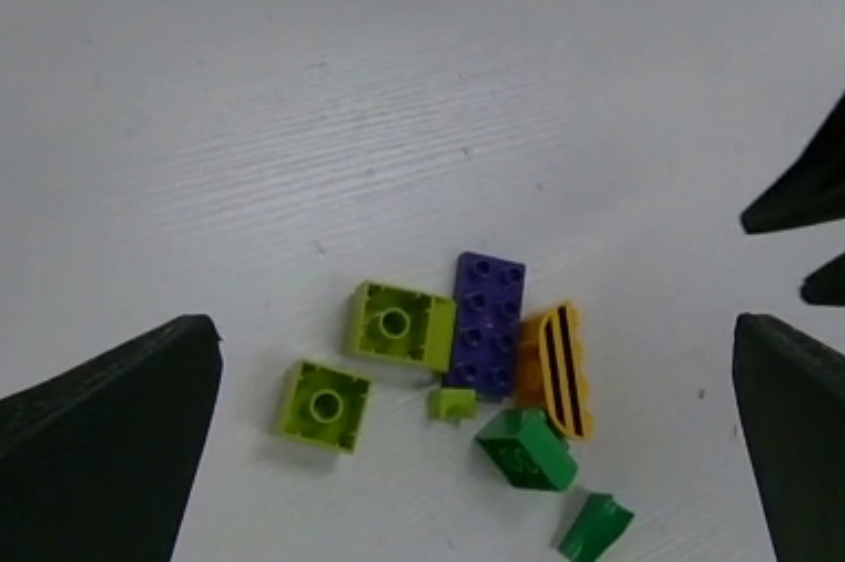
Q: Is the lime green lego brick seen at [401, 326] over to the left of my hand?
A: yes
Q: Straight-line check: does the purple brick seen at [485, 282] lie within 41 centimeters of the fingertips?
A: yes
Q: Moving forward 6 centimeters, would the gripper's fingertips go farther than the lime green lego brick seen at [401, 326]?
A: no
